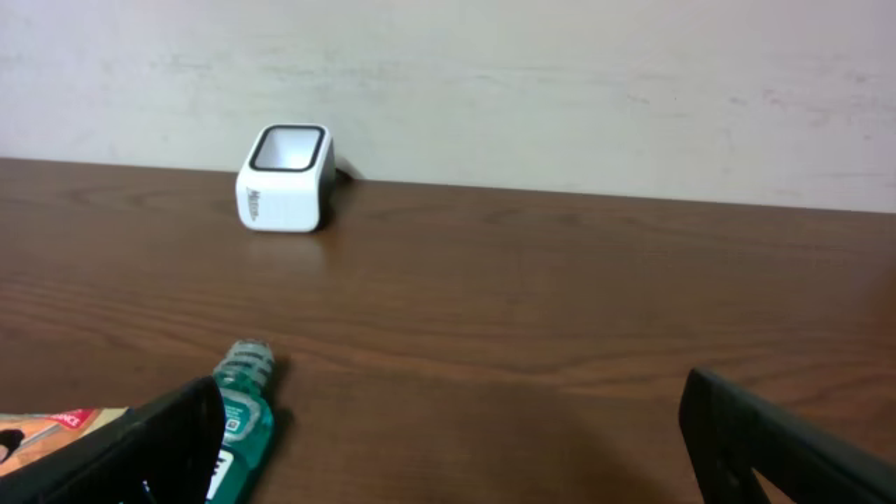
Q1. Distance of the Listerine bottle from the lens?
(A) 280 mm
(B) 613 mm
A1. A

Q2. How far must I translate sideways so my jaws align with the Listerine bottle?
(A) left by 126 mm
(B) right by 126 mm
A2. A

